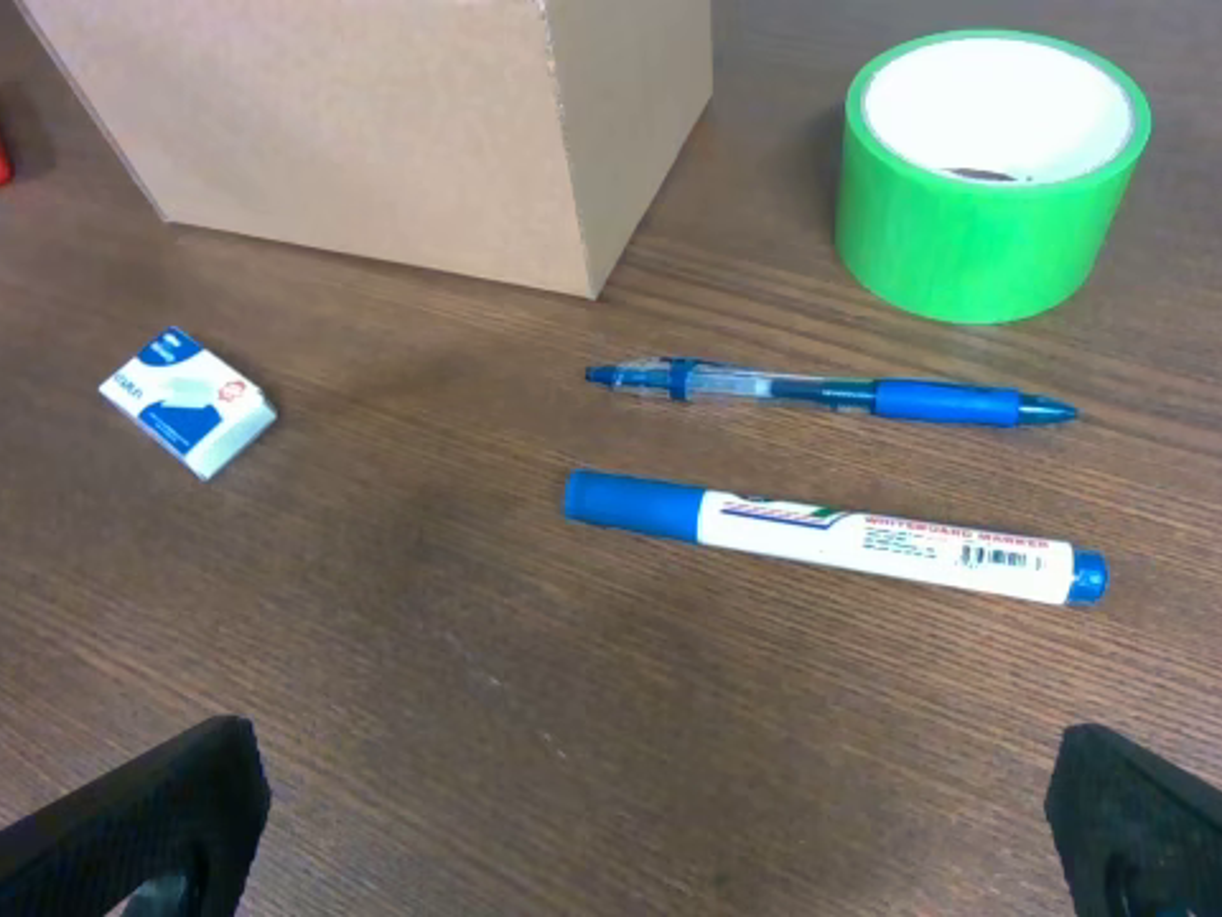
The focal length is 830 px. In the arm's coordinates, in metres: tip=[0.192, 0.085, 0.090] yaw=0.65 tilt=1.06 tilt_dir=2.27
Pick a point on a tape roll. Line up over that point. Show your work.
Tape roll: pixel (999, 118)
Spot straight below the gripper: (700, 897)
Offset right in the image ≈ 0.112 m
Offset up in the image ≈ 0.241 m
Image right, in the arm's axes = (cos(yaw), sin(yaw)) = (cos(0.65), sin(0.65)) = (0.796, 0.605)
Image up, in the arm's axes = (-sin(yaw), cos(yaw)) = (-0.605, 0.796)
Move = offset right × image right + offset up × image up = 0.112 × (0.796, 0.605) + 0.241 × (-0.605, 0.796) = (-0.057, 0.260) m
Target = tip + move = (0.192, 0.085) + (-0.057, 0.260) = (0.135, 0.345) m
Distance to move = √((-0.057)² + 0.260²) = 0.266 m
Already lined up (within 0.02 m)? 0.266 ≥ 0.02, so no
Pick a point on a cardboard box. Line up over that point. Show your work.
Cardboard box: pixel (444, 136)
Spot straight below the gripper: (700, 897)
Offset right in the image ≈ -0.069 m
Offset up in the image ≈ 0.193 m
Image right, in the arm's axes = (cos(yaw), sin(yaw)) = (cos(0.65), sin(0.65)) = (0.796, 0.605)
Image up, in the arm's axes = (-sin(yaw), cos(yaw)) = (-0.605, 0.796)
Move = offset right × image right + offset up × image up = -0.069 × (0.796, 0.605) + 0.193 × (-0.605, 0.796) = (-0.172, 0.112) m
Target = tip + move = (0.192, 0.085) + (-0.172, 0.112) = (0.020, 0.197) m
Distance to move = √((-0.172)² + 0.112²) = 0.205 m
Already lined up (within 0.02 m)? 0.205 ≥ 0.02, so no
